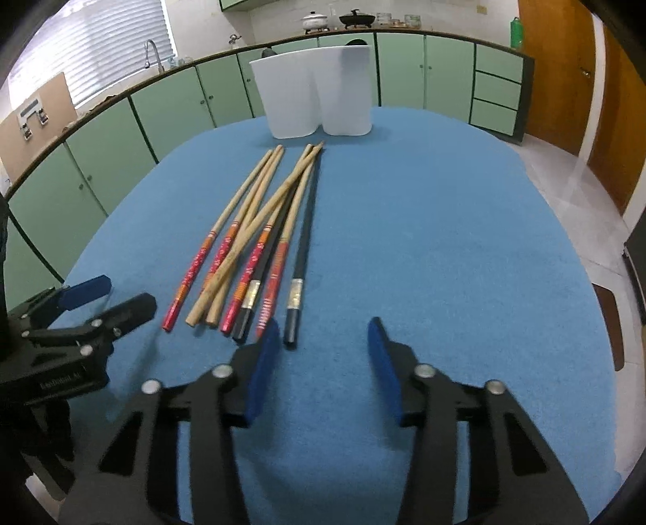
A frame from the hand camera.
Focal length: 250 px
Is the surface at column 451, row 97 located more distant from the camera compared to the surface at column 464, row 216? (Y/N)
=> Y
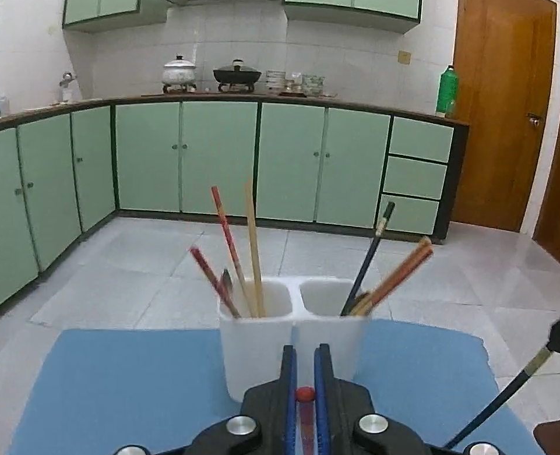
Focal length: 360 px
Is the surface at column 464, row 117 located more distant from the camera compared to the surface at column 235, row 401? (Y/N)
=> Y
